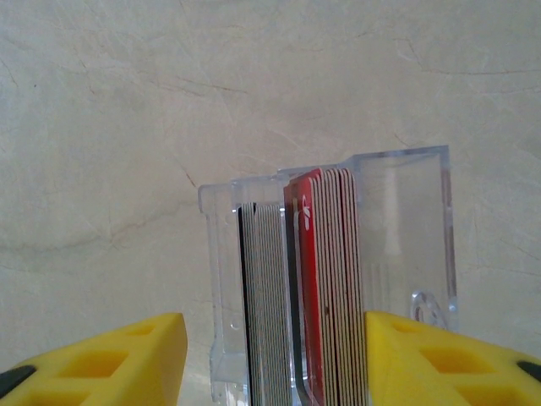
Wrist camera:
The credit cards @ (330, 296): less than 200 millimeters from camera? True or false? true
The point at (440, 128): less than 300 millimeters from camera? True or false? true
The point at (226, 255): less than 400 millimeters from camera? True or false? true
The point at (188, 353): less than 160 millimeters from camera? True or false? false
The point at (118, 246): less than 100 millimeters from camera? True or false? false
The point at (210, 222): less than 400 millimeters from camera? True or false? true
